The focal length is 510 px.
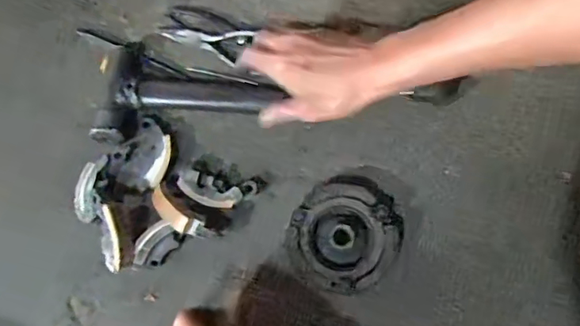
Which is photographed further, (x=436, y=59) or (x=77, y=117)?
(x=77, y=117)

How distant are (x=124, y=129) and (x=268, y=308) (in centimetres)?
22.7

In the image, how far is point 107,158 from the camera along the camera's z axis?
50.6 cm

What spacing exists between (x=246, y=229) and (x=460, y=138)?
0.752 feet

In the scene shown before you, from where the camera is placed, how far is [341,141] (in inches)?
20.09

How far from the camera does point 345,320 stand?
1.557 feet

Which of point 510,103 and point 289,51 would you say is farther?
point 510,103

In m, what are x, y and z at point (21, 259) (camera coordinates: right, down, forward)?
(-0.254, 0.092, 0.488)

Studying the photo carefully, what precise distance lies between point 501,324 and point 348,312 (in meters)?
0.139

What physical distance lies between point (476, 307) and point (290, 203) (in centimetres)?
19.8

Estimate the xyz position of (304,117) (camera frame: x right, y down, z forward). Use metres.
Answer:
(0.013, -0.040, 0.447)

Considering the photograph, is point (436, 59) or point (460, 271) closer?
point (436, 59)

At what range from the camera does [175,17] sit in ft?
1.866

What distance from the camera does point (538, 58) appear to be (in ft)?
1.117

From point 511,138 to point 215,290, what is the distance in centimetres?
32.2

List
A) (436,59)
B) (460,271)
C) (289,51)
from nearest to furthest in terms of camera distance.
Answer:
(436,59) → (289,51) → (460,271)

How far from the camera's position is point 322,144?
1.678 feet

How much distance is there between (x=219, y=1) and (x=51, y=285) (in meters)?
0.342

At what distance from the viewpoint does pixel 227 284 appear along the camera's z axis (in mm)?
483

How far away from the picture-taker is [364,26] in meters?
0.559

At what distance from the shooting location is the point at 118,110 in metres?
0.515

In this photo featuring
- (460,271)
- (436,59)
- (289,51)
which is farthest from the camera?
(460,271)

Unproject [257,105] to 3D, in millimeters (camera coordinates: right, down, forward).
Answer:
(-33, -57, 510)
